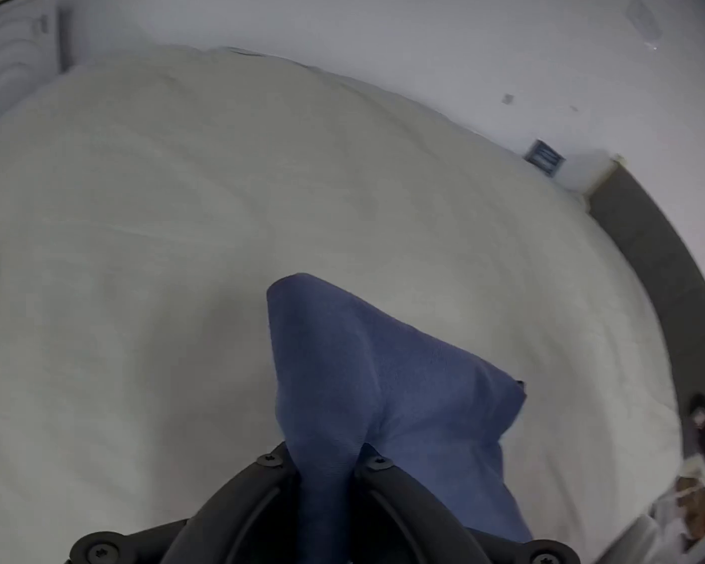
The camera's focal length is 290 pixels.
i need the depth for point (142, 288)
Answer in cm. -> 17.7 cm
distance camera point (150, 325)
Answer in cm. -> 16.5 cm
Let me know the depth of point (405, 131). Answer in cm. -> 54.3 cm
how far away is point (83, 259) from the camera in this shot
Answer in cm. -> 16.7 cm
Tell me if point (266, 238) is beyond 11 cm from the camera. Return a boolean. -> True
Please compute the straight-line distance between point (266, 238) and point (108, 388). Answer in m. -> 0.174 m
